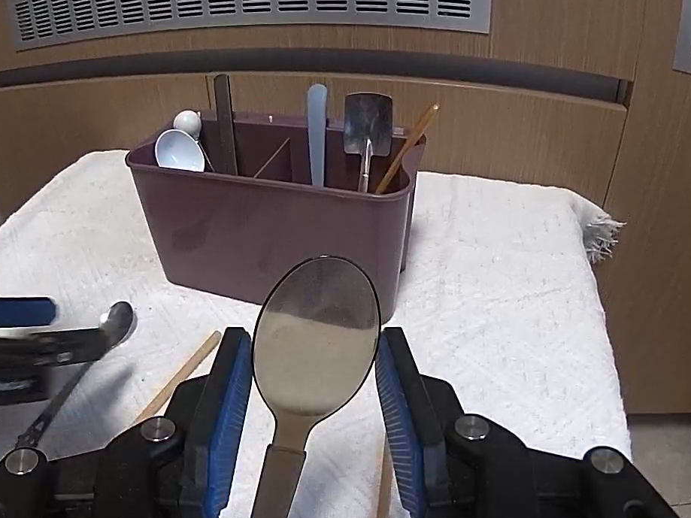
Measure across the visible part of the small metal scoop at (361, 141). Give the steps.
Actual size ≈ 3.2 cm
Endpoints: (343, 141), (392, 141)
Apparent size = 392 - 343 = 49 px
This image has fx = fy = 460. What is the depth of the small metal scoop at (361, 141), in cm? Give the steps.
Depth = focal length · actual size / apparent size = 460 · 3.2 / 49 = 30.0 cm
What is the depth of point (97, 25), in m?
0.470
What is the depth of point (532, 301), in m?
0.307
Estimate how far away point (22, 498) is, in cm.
5.4
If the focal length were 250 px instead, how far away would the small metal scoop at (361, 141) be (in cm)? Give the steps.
Depth = focal length · actual size / apparent size = 250 · 3.2 / 49 = 16.3 cm
